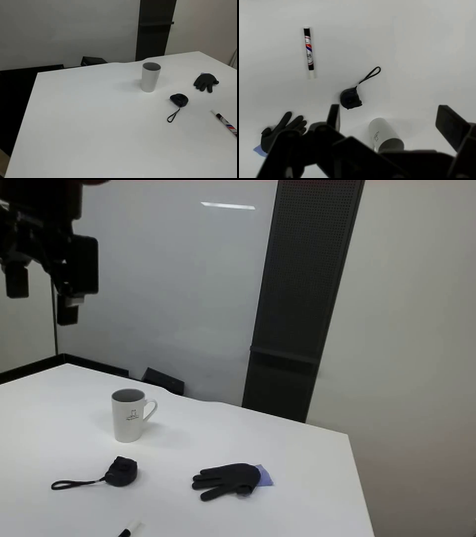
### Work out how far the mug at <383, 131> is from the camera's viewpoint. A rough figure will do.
56 cm

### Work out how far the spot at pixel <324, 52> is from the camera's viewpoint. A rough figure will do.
52 cm

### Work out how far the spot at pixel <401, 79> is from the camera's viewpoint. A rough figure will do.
61 cm

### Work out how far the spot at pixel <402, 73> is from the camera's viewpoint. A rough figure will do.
60 cm

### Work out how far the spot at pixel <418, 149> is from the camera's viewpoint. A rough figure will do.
75 cm

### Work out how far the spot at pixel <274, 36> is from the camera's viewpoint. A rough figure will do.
48 cm

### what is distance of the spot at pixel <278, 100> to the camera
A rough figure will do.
55 cm

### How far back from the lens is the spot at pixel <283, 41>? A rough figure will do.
49 cm

